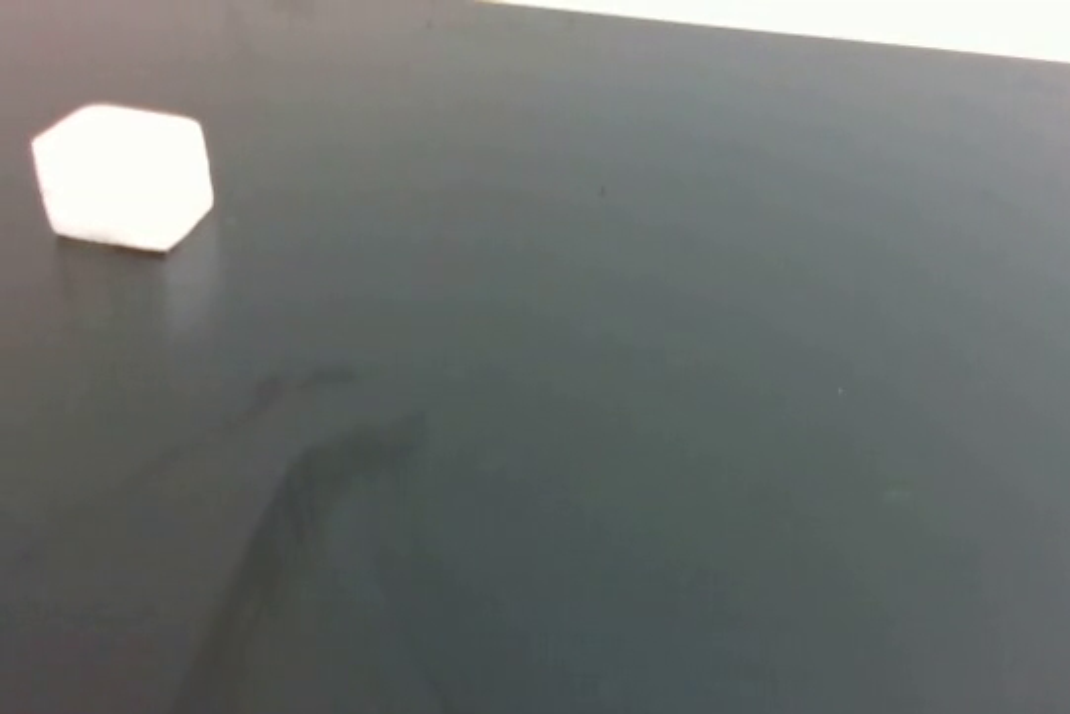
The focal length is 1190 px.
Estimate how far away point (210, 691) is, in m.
0.19
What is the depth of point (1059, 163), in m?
0.38
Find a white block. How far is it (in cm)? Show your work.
Position in the image: (125, 173)
Opposite edges: (111, 245), (132, 110)
Size in the image = √((132 - 111)² + (245 - 110)²) = 137 px
Actual size ≈ 3.2 cm
Distance from the camera = focal length × actual size / size in the image = 1190 × 3.2 / 137 = 27.8 cm
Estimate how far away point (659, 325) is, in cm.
28.6
